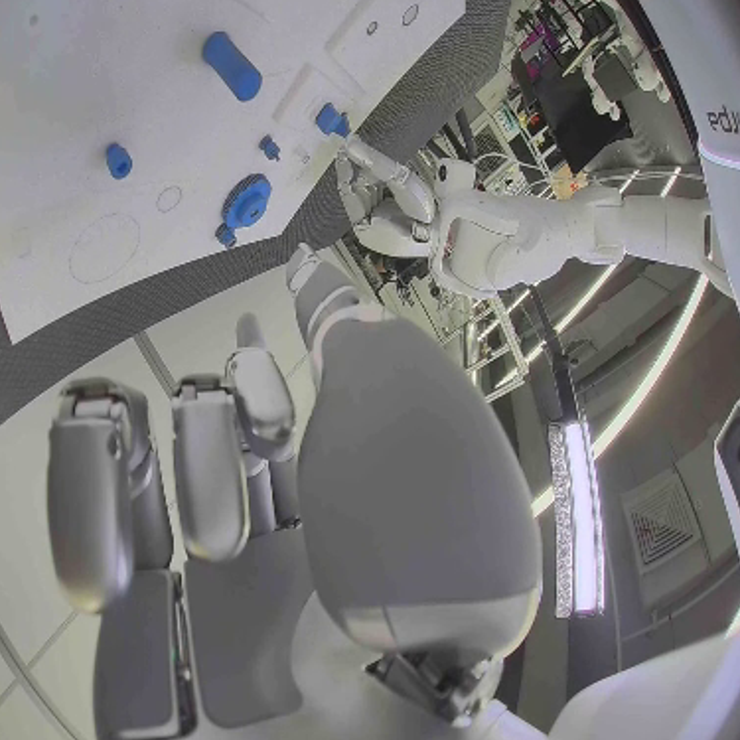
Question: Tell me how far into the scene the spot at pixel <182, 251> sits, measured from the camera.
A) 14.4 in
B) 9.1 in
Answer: B) 9.1 in

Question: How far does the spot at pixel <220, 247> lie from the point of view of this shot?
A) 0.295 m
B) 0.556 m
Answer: A) 0.295 m

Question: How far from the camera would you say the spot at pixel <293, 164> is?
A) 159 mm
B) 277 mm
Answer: B) 277 mm

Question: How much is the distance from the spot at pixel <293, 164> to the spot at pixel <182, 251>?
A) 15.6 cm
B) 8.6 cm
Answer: A) 15.6 cm

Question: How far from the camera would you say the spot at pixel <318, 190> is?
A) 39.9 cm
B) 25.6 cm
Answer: A) 39.9 cm

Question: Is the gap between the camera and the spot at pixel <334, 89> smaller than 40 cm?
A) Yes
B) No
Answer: A) Yes

